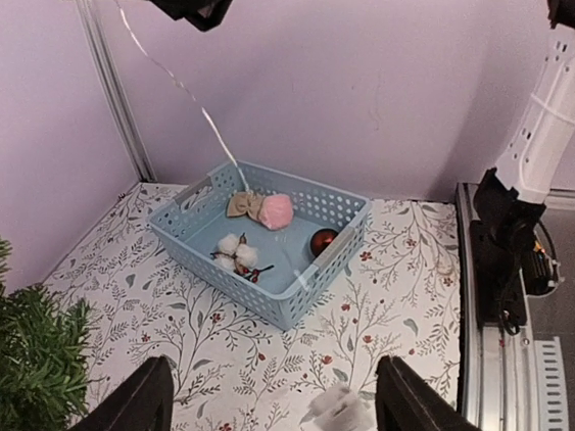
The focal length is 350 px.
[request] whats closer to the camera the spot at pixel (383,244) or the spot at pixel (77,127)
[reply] spot at pixel (383,244)
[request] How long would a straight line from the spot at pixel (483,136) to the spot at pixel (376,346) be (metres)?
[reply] 0.413
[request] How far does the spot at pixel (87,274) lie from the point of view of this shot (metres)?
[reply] 0.562
